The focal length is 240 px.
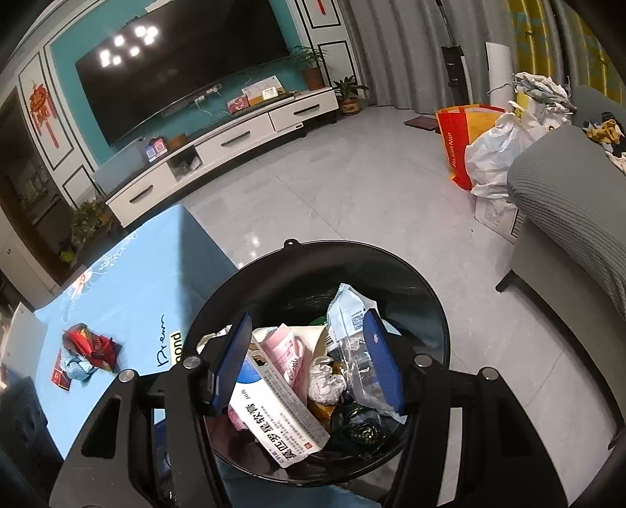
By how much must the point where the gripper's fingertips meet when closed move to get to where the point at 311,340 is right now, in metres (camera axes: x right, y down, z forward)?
(0.000, 0.052, 0.106)

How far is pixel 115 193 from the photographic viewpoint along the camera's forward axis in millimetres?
1324

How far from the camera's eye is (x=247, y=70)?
147.1 cm

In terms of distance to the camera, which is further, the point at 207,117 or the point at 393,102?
the point at 393,102

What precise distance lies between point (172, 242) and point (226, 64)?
1.839 meters

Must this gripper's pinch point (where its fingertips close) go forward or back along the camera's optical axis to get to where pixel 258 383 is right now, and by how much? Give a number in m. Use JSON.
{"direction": "forward", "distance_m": 0.038}

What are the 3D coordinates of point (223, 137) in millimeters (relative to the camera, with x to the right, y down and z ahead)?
(-625, -843, 1512)

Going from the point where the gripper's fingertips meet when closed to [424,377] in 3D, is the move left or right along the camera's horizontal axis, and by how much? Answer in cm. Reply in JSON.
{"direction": "right", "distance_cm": 3.6}

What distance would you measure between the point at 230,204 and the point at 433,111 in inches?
68.31

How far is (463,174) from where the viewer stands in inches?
32.08

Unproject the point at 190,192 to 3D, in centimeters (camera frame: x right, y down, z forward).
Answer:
(-93.5, -47.9, 167.1)

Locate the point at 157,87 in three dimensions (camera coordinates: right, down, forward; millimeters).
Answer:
(-1174, -1280, 1223)

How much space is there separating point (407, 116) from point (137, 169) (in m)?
2.190

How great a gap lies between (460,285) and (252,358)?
630mm

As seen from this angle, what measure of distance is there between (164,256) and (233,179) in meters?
1.389

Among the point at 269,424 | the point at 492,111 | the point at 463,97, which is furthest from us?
the point at 463,97

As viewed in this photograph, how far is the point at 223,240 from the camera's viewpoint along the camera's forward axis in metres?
1.071

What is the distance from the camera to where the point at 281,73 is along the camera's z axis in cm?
161.7

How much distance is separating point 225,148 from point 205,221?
2.184 ft

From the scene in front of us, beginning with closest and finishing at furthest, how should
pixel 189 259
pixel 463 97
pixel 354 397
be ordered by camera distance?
pixel 354 397
pixel 189 259
pixel 463 97

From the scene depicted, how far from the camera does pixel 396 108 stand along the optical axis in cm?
187.3

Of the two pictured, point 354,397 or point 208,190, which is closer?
point 354,397

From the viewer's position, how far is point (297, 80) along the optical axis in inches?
67.28

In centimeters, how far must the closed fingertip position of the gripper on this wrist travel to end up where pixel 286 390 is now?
9.0

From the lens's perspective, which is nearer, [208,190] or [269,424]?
[269,424]

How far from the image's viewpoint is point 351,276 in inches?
9.54

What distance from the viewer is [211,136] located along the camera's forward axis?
1476 millimetres
